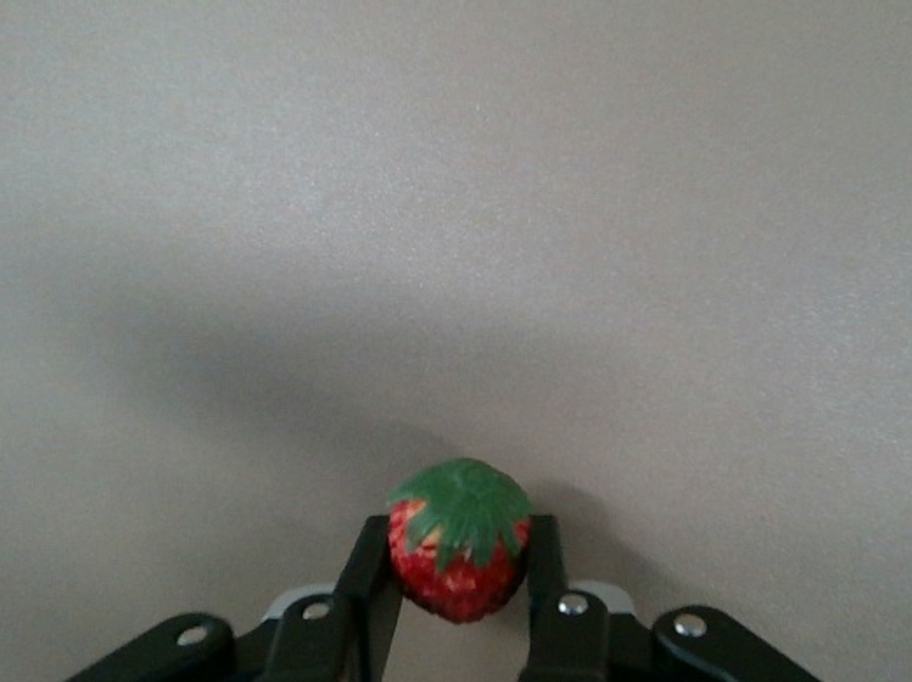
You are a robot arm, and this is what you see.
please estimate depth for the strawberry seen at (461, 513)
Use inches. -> roughly 5 in
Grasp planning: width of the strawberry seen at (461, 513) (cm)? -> roughly 3 cm
